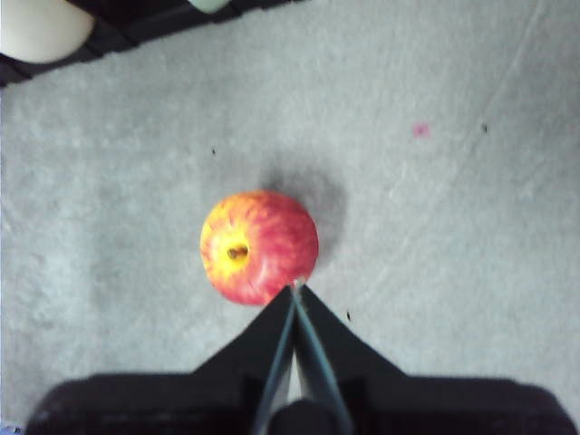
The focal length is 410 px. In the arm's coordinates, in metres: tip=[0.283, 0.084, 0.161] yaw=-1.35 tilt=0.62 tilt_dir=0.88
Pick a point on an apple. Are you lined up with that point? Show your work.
Apple: at (258, 240)
Spot straight below the gripper: (386, 278)
Gap right in the picture ≈ -0.062 m
Gap up in the picture ≈ 0.022 m
Picture right, in the arm's axes = (cos(yaw), sin(yaw)) = (cos(-1.35), sin(-1.35)) = (0.219, -0.976)
Picture up, in the arm's axes = (-sin(yaw), cos(yaw)) = (0.976, 0.219)
Move = gap right × picture right + gap up × picture up = -0.062 × (0.219, -0.976) + 0.022 × (0.976, 0.219) = (0.008, 0.065) m
Target = tip + move = (0.283, 0.084) + (0.008, 0.065) = (0.291, 0.149) m
Length of the move = √(0.008² + 0.065²) = 0.065 m
Lined up (within 0.02 m)? 0.065 ≥ 0.02, so no
